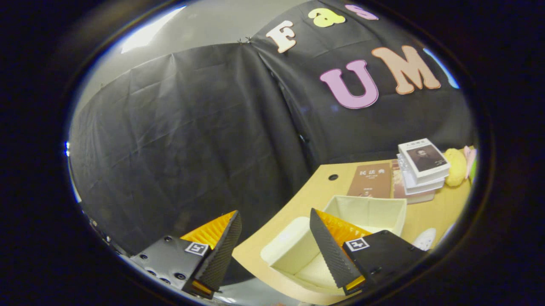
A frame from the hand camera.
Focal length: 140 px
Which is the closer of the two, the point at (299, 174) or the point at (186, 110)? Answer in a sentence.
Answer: Looking at the point at (299, 174) and the point at (186, 110), what sits nearer the lens is the point at (186, 110).
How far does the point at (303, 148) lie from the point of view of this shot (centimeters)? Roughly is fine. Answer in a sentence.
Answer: Measured from the camera, the point at (303, 148) is 106 cm away.
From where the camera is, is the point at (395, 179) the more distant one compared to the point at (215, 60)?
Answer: no
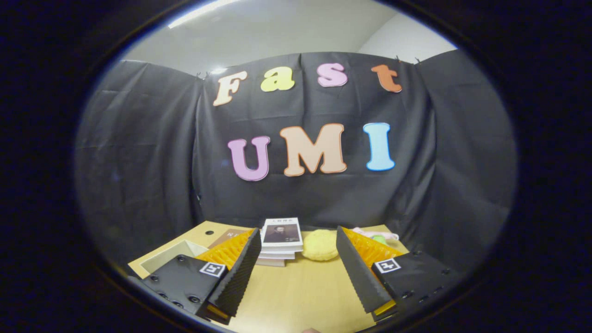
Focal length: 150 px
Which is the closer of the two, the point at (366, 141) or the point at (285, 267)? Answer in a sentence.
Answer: Looking at the point at (366, 141) and the point at (285, 267), what sits nearer the lens is the point at (285, 267).
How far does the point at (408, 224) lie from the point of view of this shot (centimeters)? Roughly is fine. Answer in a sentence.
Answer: Measured from the camera, the point at (408, 224) is 77 cm away.
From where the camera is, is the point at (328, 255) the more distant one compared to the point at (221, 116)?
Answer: no
